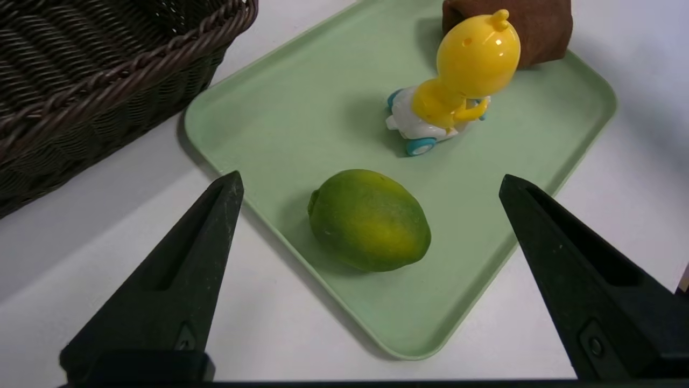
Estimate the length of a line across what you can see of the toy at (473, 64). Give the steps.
Real span ≈ 10.7 cm
Edges: (406, 138), (511, 25)
Apparent span = √((511 - 406)² + (138 - 25)²) = 154 px
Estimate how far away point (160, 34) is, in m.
0.294
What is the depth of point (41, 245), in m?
0.230
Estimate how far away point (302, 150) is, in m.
0.290
